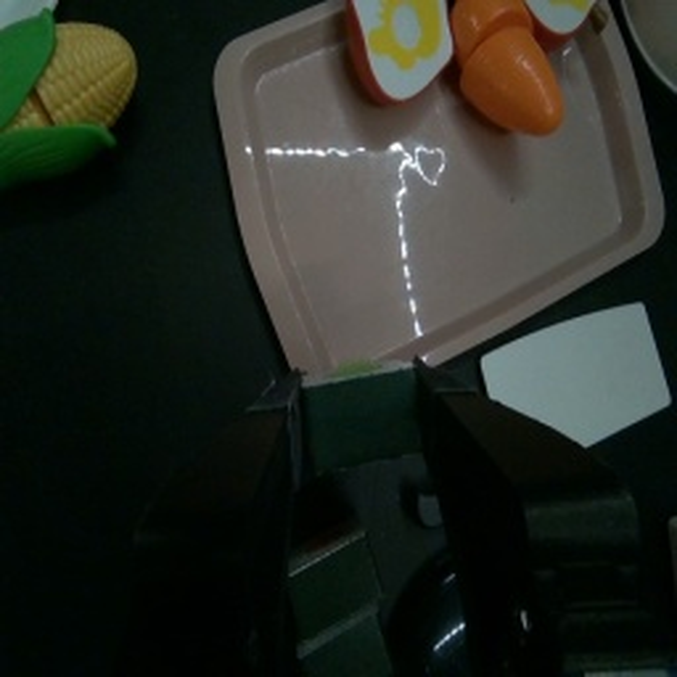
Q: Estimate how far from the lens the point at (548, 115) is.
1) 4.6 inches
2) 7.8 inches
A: 2
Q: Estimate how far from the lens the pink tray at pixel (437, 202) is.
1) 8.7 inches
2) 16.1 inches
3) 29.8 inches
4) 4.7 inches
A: 1
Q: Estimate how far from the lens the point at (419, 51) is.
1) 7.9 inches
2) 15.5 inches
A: 1
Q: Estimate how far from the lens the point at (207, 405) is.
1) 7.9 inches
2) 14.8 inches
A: 1
